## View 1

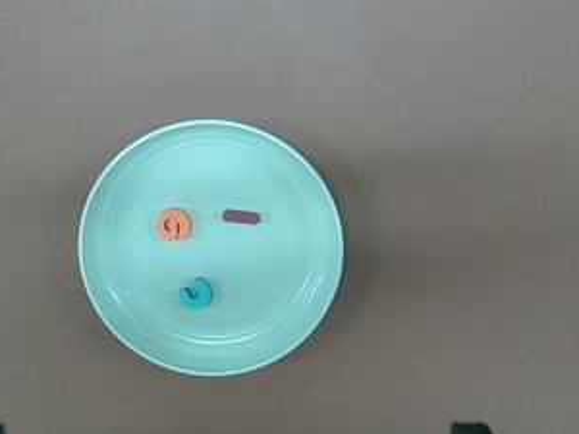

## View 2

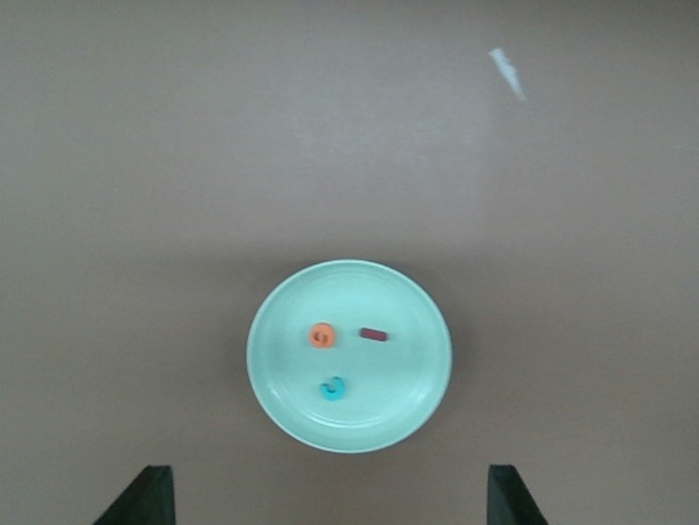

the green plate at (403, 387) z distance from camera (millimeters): 539
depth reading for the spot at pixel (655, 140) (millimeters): 504
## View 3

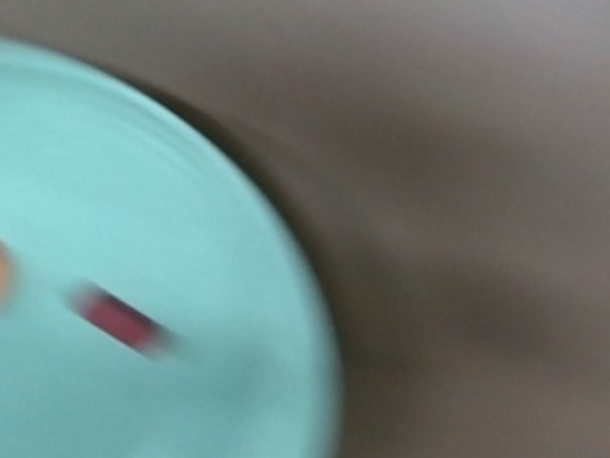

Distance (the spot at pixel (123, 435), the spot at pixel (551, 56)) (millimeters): 189
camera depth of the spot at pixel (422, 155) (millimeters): 254
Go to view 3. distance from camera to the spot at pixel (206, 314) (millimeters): 274
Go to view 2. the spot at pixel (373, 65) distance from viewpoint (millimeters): 501
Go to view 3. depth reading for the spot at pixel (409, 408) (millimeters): 280
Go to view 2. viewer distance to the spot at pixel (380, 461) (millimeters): 559
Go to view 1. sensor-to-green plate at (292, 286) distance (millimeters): 588
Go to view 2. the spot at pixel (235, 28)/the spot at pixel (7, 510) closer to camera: spot at pixel (235, 28)
